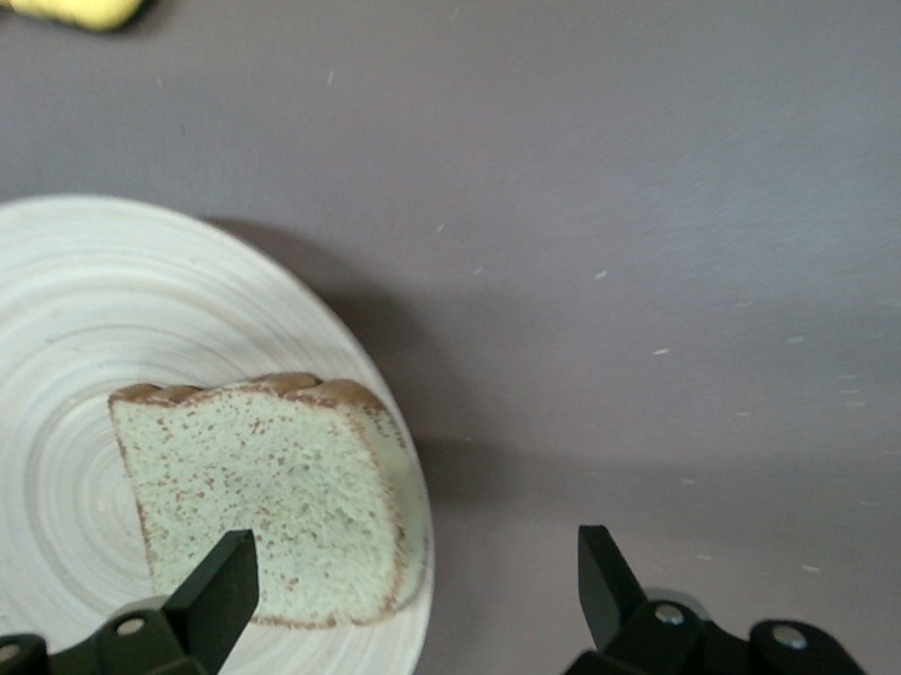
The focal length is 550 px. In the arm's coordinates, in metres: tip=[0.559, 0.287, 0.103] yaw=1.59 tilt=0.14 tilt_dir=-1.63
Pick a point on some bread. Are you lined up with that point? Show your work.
Bread: at (296, 457)
Going straight down, the gripper lands at: (458, 441)
Offset right in the picture ≈ -0.060 m
Offset up in the picture ≈ 0.006 m, after correcting for the viewing angle (in raw pixels, the point is below the landing spot)
Picture right, in the arm's axes = (cos(yaw), sin(yaw)) = (cos(1.59), sin(1.59)) = (-0.019, 1.000)
Picture up, in the arm's axes = (-sin(yaw), cos(yaw)) = (-1.000, -0.019)
Move = offset right × picture right + offset up × picture up = -0.060 × (-0.019, 1.000) + 0.006 × (-1.000, -0.019) = (-0.005, -0.060) m
New position = tip + move = (0.559, 0.287) + (-0.005, -0.060) = (0.554, 0.227) m
Length of the move = √((-0.005)² + (-0.060)²) = 0.060 m
Lined up (within 0.02 m)? 0.060 ≥ 0.02, so no
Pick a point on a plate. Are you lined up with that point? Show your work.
Plate: at (123, 291)
Going straight down, the gripper lands at: (458, 441)
Offset right in the picture ≈ -0.148 m
Offset up in the picture ≈ 0.074 m
Picture right, in the arm's axes = (cos(yaw), sin(yaw)) = (cos(1.59), sin(1.59)) = (-0.019, 1.000)
Picture up, in the arm's axes = (-sin(yaw), cos(yaw)) = (-1.000, -0.019)
Move = offset right × picture right + offset up × picture up = -0.148 × (-0.019, 1.000) + 0.074 × (-1.000, -0.019) = (-0.071, -0.149) m
New position = tip + move = (0.559, 0.287) + (-0.071, -0.149) = (0.488, 0.138) m
Length of the move = √((-0.071)² + (-0.149)²) = 0.165 m
Lined up (within 0.02 m)? 0.165 ≥ 0.02, so no
